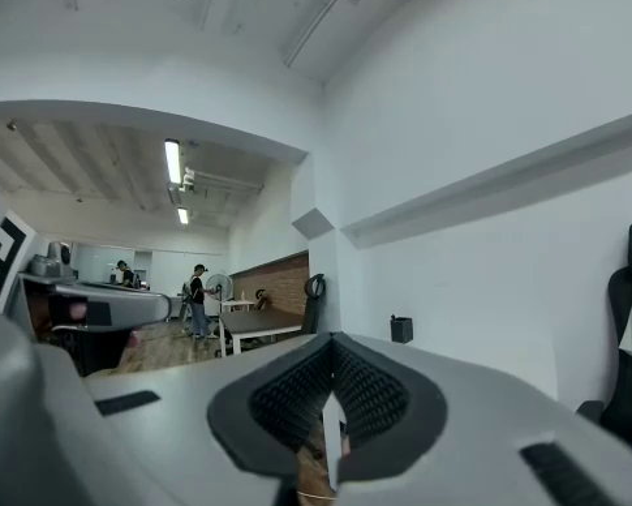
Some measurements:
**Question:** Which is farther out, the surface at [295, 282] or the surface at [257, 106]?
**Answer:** The surface at [295, 282]

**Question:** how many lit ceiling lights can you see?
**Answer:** two

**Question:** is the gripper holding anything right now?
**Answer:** no, nothing in it

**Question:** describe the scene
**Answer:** Wide-angle view from a gripper in a white-walled room, with its dark textured fingers over a pale surface at the bottom. Through a wide arched opening on the left there's a workspace with a wood-look floor, tables, a fan and people in dark tops. A small black holder sits by the wall on the right, and part of a black chair shows at the right edge.

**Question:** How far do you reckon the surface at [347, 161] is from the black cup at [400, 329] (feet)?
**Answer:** 3.9 feet

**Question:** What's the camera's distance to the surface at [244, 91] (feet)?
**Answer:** 4.1 feet

